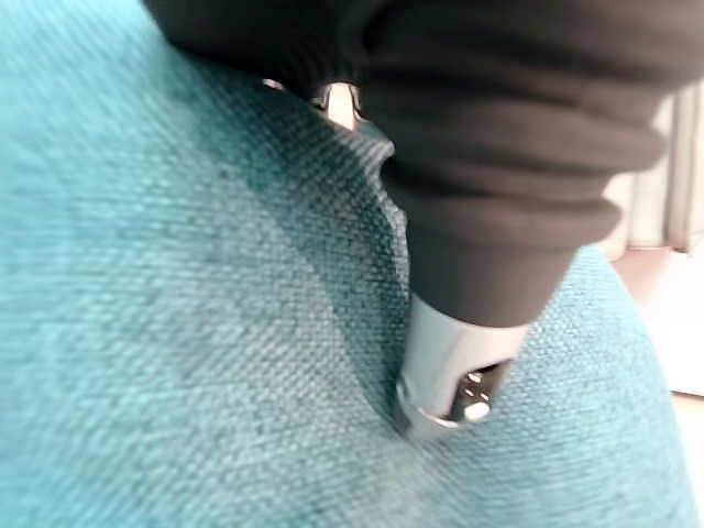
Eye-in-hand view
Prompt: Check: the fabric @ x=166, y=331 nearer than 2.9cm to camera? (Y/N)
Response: N

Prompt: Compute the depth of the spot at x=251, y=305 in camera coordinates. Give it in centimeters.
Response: 7.6

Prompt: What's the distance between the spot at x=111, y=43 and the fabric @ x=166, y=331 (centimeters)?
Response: 6.3

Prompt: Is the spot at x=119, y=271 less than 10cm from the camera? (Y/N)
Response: Y

